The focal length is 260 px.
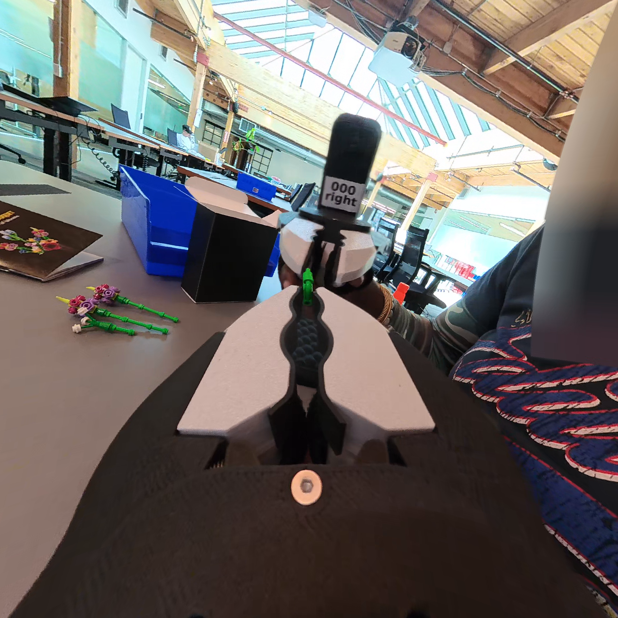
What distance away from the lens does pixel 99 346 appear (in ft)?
0.732

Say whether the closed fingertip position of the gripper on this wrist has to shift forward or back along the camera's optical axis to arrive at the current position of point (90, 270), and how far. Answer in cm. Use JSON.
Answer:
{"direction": "forward", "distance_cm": 18.1}

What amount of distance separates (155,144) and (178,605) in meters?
4.521

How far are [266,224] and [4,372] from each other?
28.3 cm

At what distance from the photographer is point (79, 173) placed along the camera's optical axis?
3556 mm

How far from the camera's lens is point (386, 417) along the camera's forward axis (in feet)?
0.216

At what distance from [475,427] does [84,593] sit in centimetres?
7.9

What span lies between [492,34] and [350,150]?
481.7cm

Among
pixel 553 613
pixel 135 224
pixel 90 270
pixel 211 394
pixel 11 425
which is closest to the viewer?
pixel 553 613

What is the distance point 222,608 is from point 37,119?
307.1 centimetres

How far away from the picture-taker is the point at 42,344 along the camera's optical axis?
203 millimetres

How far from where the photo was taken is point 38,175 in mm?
593

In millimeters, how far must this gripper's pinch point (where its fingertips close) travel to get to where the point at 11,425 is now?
186

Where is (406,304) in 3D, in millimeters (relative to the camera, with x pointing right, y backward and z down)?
(1066, -2839, -44)

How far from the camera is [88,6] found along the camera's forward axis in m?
4.147

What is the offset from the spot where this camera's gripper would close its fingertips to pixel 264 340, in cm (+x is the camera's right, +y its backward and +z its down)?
(-1.5, 5.2, 2.1)

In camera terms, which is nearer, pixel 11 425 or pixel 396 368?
pixel 396 368

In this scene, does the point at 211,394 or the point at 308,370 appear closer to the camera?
the point at 211,394

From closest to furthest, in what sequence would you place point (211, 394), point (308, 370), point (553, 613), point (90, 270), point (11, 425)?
point (553, 613) → point (211, 394) → point (11, 425) → point (308, 370) → point (90, 270)

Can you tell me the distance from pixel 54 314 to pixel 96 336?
4.5 centimetres

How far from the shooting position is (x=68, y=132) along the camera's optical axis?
2.126 metres

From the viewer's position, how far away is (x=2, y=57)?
11.698 ft

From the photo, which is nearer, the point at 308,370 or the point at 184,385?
the point at 184,385

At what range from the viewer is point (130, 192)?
1.365 feet

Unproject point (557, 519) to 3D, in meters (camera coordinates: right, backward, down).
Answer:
(0.157, -0.164, 0.133)

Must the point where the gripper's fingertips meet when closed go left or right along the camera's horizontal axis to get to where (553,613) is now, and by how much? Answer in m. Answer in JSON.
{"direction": "right", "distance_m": 0.035}

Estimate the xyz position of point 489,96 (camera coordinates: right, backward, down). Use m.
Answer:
(2.461, -3.537, -2.896)
